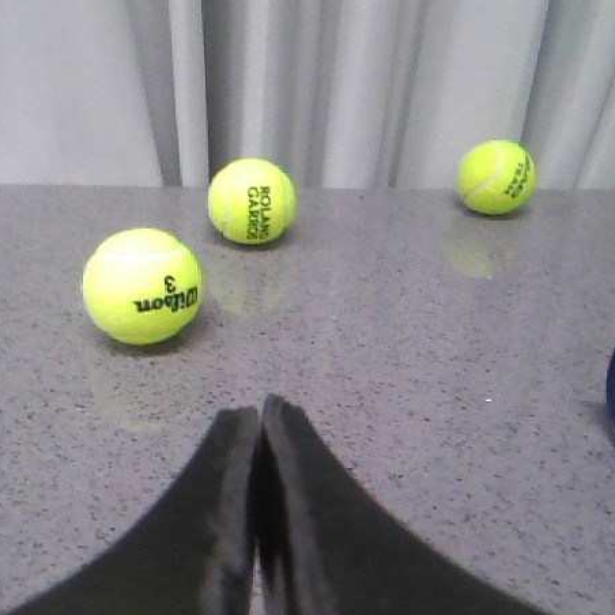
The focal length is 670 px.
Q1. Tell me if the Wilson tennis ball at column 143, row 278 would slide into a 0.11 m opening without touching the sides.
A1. Yes

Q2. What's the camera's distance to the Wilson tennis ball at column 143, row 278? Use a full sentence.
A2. The z-distance from the camera to the Wilson tennis ball at column 143, row 278 is 35.8 cm.

